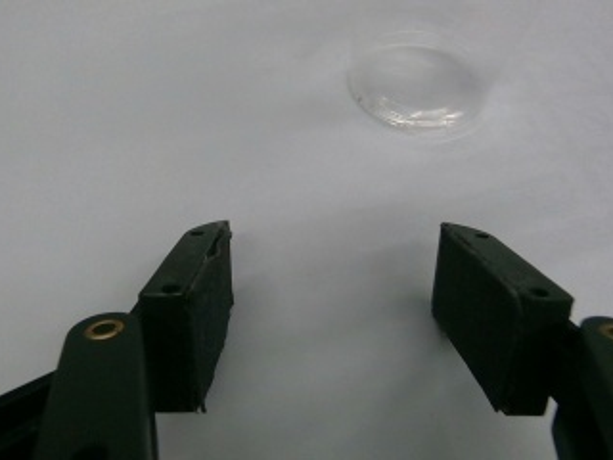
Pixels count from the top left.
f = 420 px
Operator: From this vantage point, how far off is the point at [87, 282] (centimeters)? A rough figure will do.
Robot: approx. 11 cm
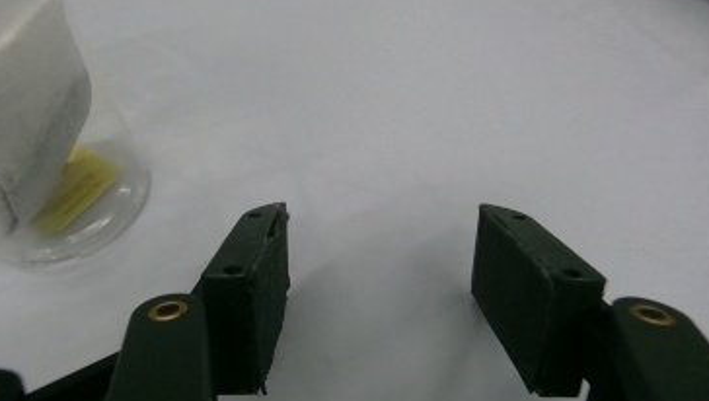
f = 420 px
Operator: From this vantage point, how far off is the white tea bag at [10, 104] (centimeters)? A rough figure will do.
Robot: approx. 8 cm
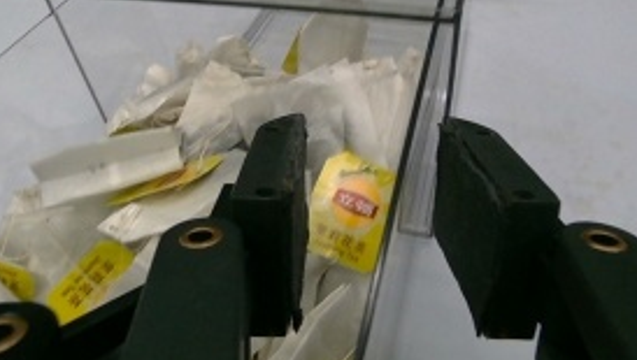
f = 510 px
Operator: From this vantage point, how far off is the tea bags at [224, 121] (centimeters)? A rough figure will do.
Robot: approx. 18 cm
